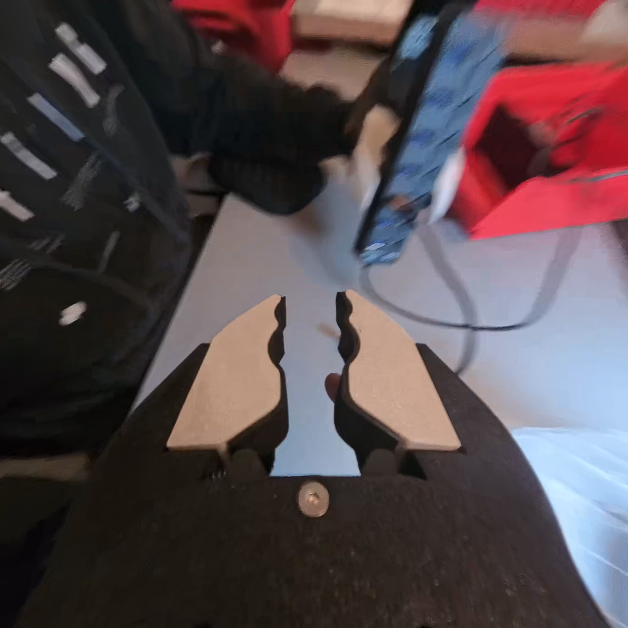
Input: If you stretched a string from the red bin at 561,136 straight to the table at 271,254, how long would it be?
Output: 536 millimeters.
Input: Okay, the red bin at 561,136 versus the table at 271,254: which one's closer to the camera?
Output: The table.
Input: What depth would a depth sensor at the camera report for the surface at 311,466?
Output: 243 millimeters.
